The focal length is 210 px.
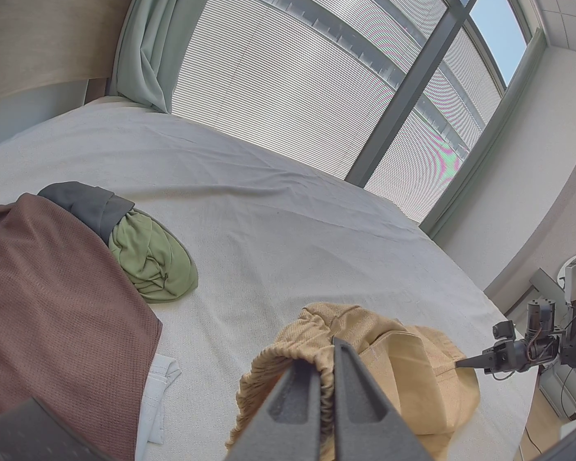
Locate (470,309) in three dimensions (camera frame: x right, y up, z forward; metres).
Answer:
(0.646, -0.289, 0.562)

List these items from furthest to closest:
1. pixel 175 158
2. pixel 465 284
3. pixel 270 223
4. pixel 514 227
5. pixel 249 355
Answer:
pixel 514 227
pixel 465 284
pixel 175 158
pixel 270 223
pixel 249 355

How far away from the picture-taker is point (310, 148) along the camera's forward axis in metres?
1.312

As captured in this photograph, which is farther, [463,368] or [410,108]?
[410,108]

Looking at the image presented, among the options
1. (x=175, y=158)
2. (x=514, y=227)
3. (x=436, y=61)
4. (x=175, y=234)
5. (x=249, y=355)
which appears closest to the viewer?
(x=249, y=355)

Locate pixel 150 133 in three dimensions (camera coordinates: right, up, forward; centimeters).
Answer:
(-46.4, 31.5, 61.4)

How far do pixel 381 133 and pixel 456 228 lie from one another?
3.929 feet

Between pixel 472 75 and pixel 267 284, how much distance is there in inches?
84.22

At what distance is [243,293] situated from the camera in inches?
12.06

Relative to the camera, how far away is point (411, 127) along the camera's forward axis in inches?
49.86

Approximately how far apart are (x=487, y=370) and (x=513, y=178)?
2007 mm

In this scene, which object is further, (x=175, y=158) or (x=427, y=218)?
(x=427, y=218)

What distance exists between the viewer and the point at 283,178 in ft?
2.675

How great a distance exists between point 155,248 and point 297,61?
46.84 inches

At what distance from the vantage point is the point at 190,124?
0.899m

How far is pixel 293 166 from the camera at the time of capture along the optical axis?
1.061m

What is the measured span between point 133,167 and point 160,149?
0.530ft

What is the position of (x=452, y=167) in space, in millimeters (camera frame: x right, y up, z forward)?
(1496, 599, 1545)

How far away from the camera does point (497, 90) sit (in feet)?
3.767

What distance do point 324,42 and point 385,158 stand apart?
0.865m

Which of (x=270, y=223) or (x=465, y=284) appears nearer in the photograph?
(x=270, y=223)

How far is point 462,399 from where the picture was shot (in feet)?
0.673

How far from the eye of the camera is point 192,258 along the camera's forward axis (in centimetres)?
32.2
